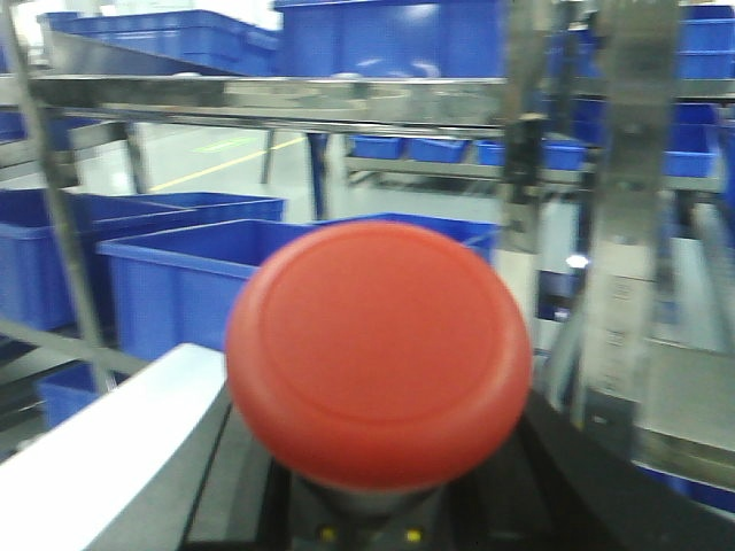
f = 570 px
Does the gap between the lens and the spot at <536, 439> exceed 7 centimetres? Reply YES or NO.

YES

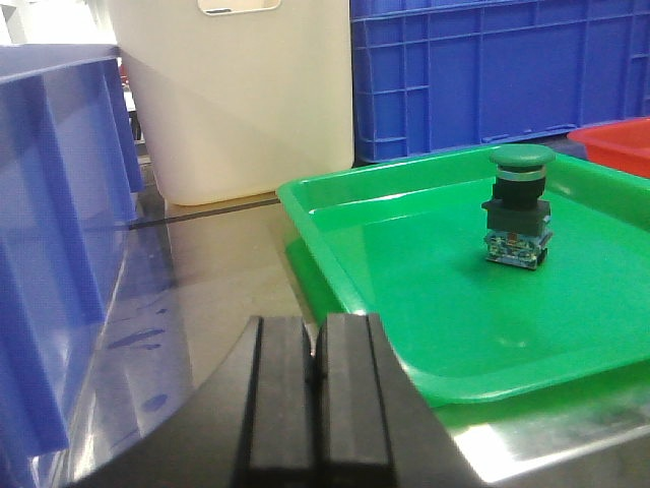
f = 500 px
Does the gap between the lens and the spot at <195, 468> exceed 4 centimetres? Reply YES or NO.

YES

